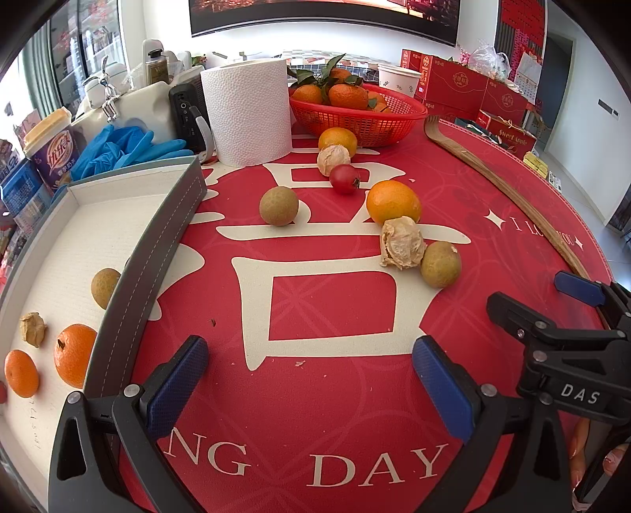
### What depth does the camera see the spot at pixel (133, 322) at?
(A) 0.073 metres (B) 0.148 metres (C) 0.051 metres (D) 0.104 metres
D

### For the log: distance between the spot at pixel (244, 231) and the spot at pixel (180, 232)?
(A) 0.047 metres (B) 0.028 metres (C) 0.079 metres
A

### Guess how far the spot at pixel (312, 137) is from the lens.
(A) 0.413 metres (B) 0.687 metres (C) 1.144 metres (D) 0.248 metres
D

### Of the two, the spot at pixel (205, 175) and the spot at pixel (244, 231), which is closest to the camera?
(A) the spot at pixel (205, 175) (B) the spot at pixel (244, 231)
B

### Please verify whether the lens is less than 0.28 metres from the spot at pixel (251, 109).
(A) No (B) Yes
B

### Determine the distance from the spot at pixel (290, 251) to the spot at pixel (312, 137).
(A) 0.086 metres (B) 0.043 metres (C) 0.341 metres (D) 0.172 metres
D

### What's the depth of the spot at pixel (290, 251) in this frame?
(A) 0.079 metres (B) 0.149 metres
B

